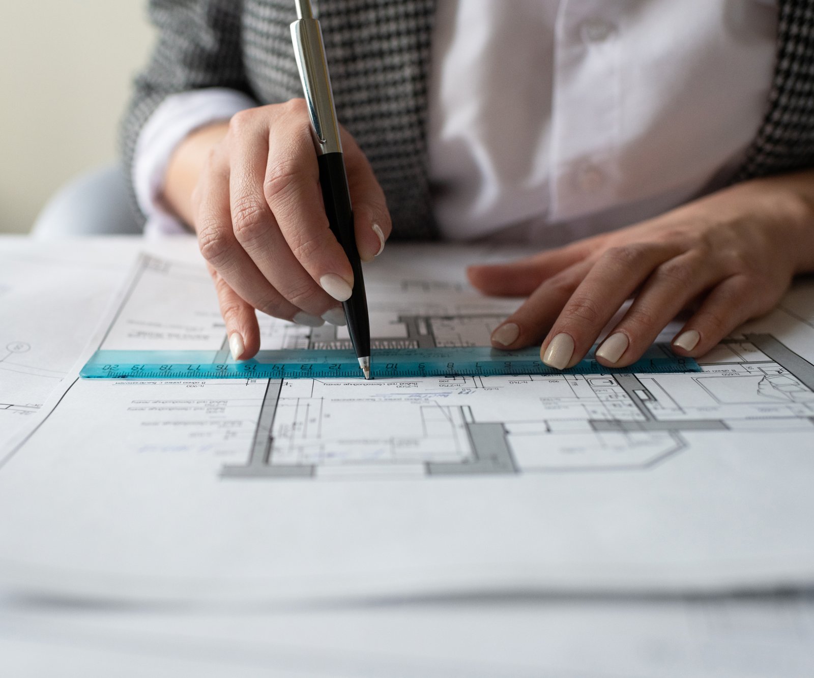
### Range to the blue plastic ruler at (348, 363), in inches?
11.5 in.

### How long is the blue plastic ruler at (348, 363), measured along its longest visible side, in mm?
212 mm.

